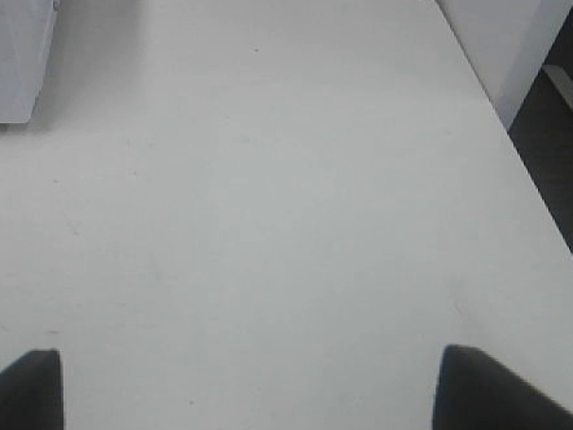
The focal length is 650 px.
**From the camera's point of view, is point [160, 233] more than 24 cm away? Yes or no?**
yes

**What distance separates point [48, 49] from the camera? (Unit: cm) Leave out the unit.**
56.7

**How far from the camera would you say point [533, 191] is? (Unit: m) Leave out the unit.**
0.544

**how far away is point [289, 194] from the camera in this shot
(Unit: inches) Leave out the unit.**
19.9

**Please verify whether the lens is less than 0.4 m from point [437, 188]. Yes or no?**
no

